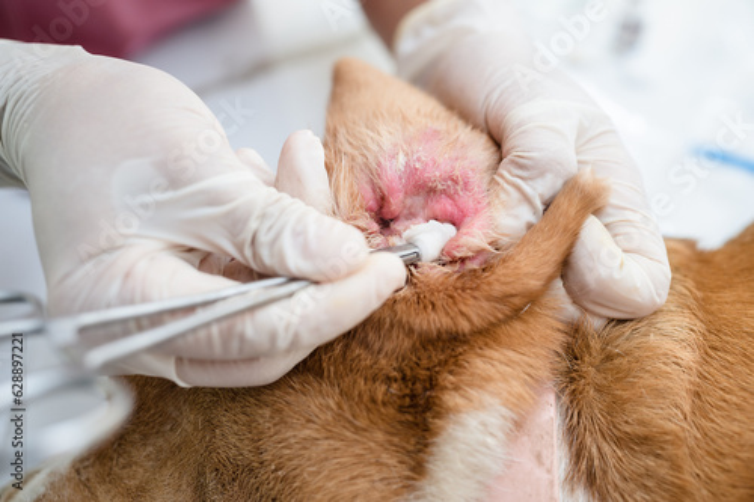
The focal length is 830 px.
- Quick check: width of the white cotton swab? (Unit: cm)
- 1.5 cm or so.
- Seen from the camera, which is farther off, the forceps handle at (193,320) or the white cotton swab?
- The white cotton swab is deeper.
